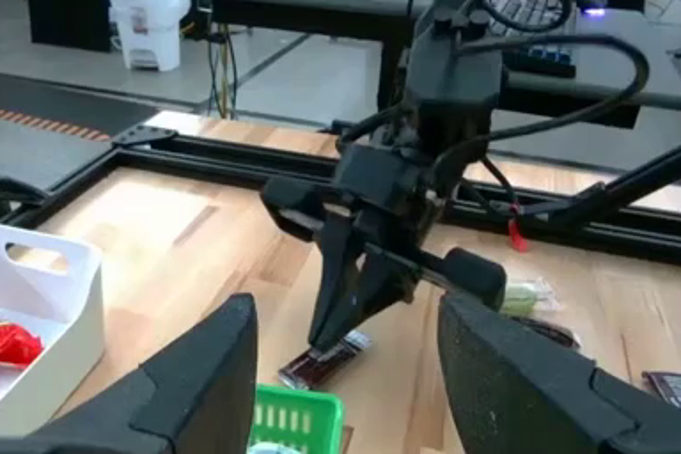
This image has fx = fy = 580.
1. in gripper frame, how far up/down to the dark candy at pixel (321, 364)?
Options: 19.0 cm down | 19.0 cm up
19.0 cm down
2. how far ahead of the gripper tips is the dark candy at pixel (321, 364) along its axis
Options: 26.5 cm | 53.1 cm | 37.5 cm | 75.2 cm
26.5 cm
